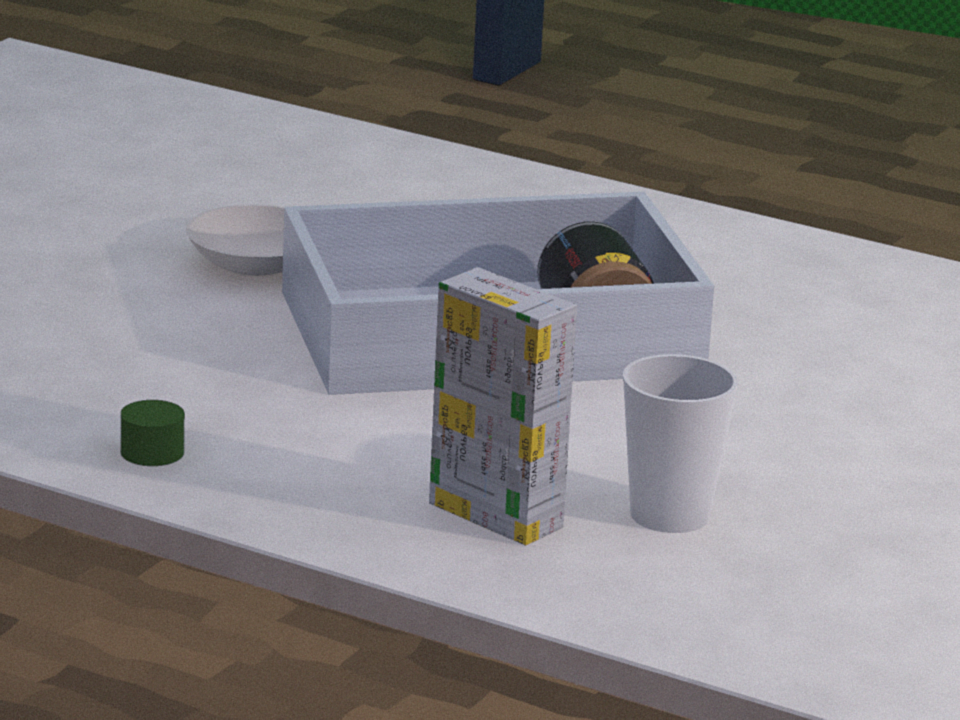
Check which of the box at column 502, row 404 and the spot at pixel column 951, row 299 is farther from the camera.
spot at pixel column 951, row 299
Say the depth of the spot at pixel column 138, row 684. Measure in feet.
11.8
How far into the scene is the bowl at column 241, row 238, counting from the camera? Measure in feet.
9.5
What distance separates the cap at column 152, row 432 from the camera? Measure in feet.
8.2
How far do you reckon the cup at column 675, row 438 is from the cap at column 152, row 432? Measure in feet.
1.3
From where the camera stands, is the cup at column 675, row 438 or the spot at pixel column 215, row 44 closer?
cup at column 675, row 438
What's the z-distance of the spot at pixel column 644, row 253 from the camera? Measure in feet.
9.3
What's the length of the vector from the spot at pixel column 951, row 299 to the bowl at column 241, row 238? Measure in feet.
1.9
